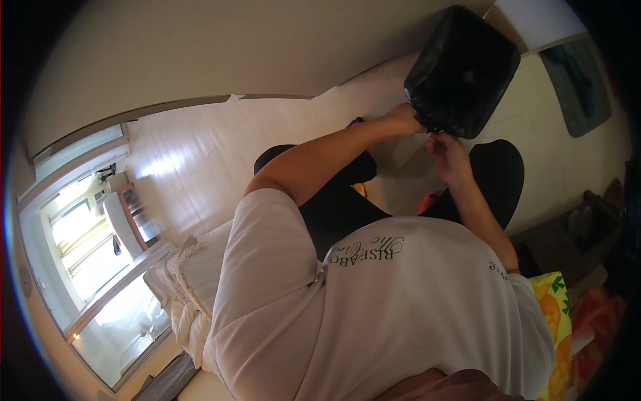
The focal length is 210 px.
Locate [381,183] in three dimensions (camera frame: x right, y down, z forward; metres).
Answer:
(0.209, -0.094, 0.748)

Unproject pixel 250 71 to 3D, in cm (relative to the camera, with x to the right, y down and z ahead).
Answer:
(-24.3, -44.4, 52.7)

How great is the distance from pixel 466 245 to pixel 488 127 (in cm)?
55.4

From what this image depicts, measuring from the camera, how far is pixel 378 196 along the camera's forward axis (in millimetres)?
776

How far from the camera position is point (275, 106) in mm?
772

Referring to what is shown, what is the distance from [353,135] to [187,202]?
155.8cm

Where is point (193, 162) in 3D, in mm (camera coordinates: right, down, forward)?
(-854, -295, 1108)

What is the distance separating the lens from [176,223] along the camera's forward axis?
159.8cm

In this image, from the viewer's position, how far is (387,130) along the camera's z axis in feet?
1.009

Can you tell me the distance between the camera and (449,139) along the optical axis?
31.8cm

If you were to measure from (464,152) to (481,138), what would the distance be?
0.368 metres

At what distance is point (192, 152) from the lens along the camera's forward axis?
107.3cm

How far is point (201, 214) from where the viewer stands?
136.7cm

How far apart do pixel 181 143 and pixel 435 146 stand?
1407mm

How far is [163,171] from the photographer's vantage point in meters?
1.321

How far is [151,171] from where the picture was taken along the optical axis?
1.396m

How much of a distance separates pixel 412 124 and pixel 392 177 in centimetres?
41.7

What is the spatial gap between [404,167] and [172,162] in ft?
4.986
